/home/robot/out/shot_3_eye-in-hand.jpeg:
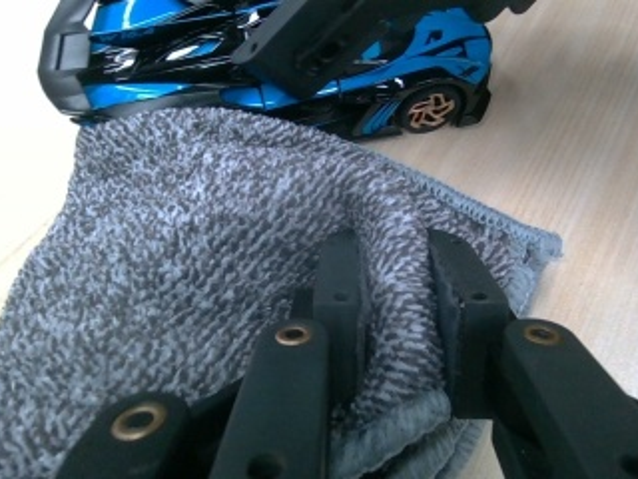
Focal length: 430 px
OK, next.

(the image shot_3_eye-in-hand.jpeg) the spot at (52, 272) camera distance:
8.8 centimeters.
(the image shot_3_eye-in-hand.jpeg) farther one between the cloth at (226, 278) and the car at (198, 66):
The car.
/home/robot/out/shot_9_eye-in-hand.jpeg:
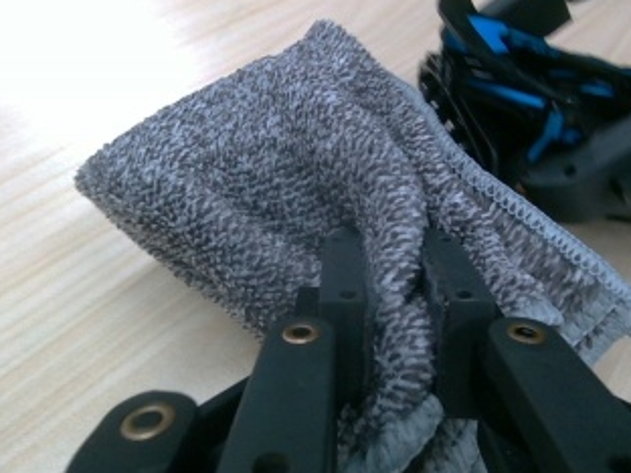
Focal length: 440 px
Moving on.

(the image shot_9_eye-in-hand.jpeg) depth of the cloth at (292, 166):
10.8 centimeters.
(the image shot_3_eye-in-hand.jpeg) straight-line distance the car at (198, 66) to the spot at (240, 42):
1.5 centimeters.
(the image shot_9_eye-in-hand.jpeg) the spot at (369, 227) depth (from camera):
9.6 centimeters.
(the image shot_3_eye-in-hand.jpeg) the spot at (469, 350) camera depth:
7.2 centimeters.
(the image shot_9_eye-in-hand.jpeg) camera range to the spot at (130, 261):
16.6 centimeters.
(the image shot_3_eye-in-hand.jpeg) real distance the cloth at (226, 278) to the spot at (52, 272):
3.4 centimeters.
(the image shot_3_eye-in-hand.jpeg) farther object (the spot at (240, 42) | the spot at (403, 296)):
The spot at (240, 42).
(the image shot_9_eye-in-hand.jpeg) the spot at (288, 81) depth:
11.7 centimeters.
